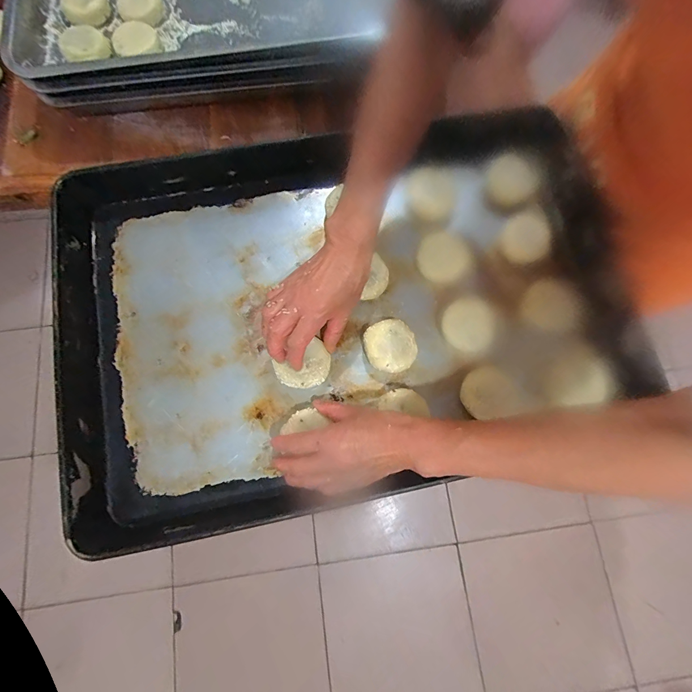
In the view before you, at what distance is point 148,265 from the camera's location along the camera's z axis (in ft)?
1.305

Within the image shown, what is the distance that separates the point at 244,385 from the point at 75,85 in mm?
464

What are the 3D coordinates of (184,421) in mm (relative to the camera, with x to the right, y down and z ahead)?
(-175, 82, 370)

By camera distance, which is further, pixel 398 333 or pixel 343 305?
pixel 398 333

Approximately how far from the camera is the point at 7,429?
112.6 centimetres

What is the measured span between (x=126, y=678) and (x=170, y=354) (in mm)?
1524

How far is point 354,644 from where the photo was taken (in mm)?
1045

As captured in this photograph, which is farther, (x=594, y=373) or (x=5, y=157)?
(x=5, y=157)

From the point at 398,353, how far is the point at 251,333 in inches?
6.67

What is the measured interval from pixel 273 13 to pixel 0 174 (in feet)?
1.501

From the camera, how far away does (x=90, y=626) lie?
51.16 inches

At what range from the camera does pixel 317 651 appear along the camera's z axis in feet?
3.345

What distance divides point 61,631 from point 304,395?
5.468 ft

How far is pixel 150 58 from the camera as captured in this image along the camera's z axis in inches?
17.05

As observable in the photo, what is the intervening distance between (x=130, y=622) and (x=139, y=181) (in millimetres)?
1696

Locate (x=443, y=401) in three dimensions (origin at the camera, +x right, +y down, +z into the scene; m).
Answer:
(0.110, 0.062, 0.386)

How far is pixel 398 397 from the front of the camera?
1.185ft

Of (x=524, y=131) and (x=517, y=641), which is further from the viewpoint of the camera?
(x=517, y=641)

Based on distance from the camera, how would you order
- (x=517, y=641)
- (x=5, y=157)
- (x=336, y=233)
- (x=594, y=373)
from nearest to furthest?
(x=336, y=233)
(x=594, y=373)
(x=5, y=157)
(x=517, y=641)

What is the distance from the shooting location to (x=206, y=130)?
0.506m

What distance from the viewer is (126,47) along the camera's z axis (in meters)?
0.469

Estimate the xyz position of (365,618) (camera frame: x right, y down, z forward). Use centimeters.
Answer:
(6.1, 85.4, 107.5)

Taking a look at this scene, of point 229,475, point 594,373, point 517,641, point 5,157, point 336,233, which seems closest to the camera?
point 336,233
